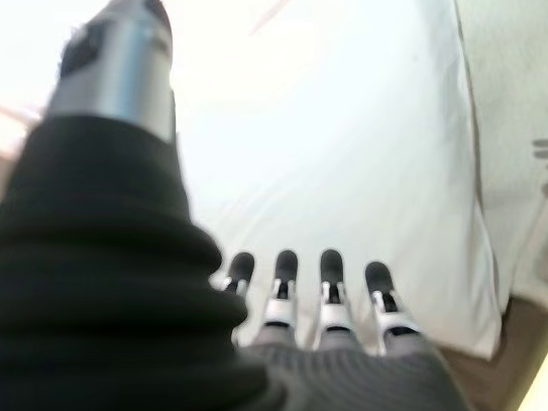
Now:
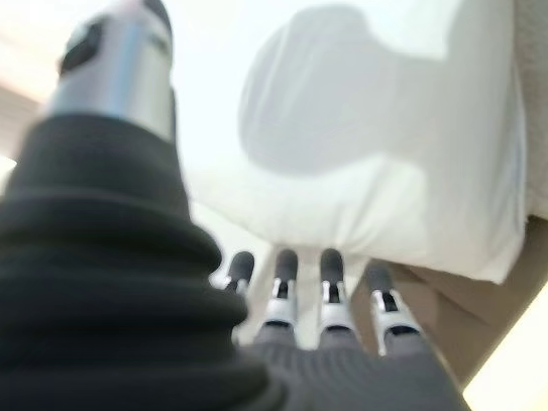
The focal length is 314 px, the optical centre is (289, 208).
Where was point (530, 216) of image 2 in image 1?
[514, 296]
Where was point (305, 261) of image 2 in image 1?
hidden
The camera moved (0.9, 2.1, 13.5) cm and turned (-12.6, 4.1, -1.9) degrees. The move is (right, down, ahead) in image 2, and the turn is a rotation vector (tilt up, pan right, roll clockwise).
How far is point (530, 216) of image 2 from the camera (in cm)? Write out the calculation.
Match in image 1: (514, 296)
Lens distortion: too large to triangulate
Estimated depth ~ 38.0 cm
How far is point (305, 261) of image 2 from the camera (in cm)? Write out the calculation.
Match in image 1: hidden, so can't triangulate
Estimated depth ~ 38.8 cm
